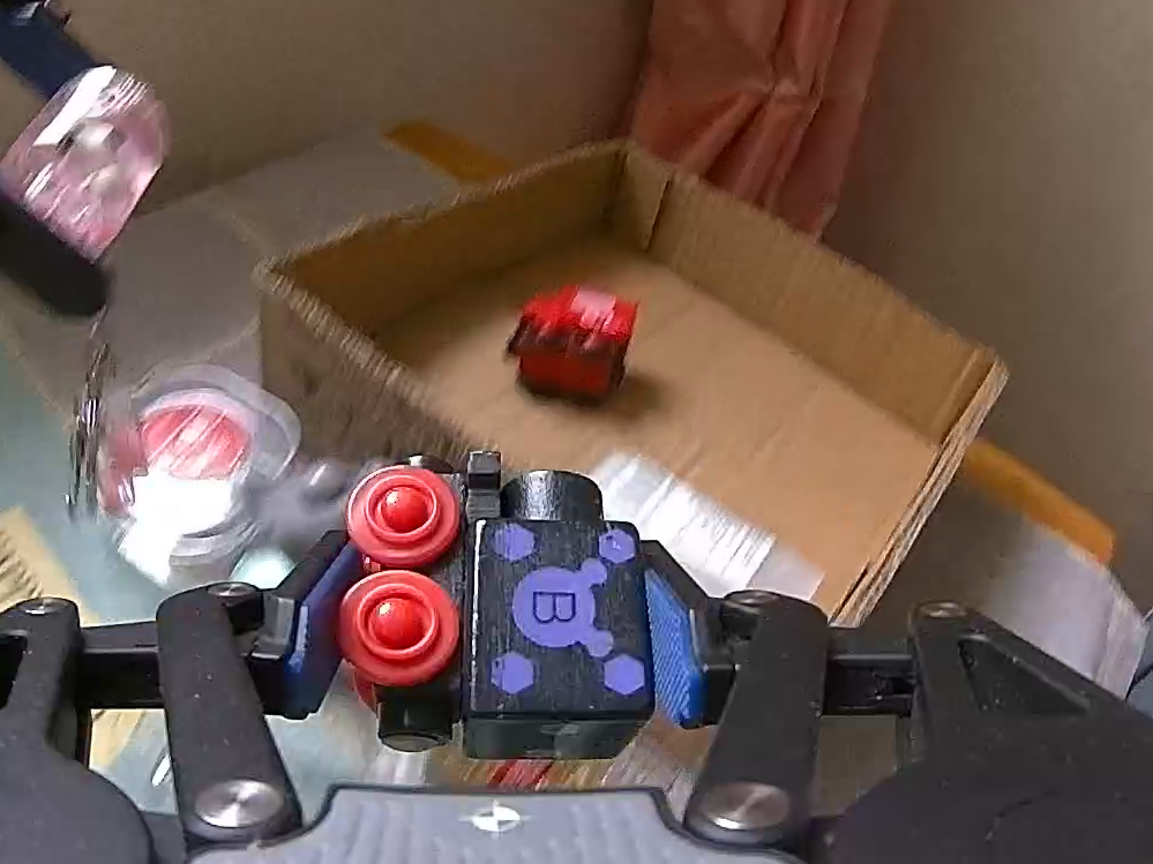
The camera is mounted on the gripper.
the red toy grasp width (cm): 5.1
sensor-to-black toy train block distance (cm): 11.9
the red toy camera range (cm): 38.0
